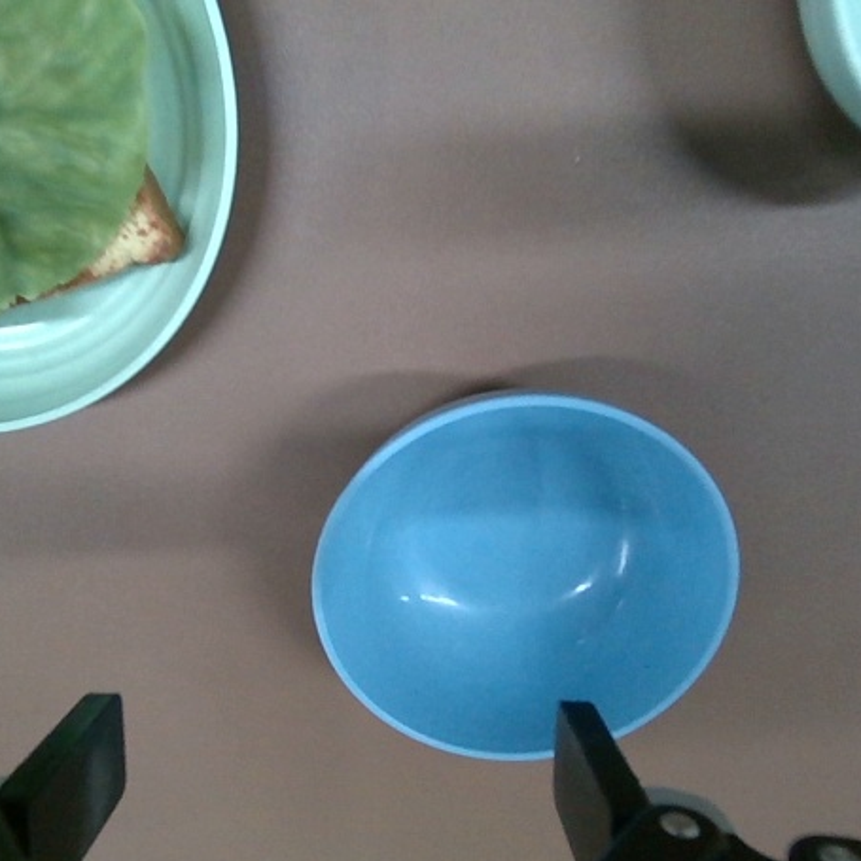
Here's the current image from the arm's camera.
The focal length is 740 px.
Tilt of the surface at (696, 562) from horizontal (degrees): 67°
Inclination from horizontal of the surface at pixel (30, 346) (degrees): 17°
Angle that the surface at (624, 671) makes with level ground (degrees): 69°
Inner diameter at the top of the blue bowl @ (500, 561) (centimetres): 12.9 centimetres
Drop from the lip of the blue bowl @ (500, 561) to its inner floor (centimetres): 5.0 centimetres
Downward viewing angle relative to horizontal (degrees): 70°
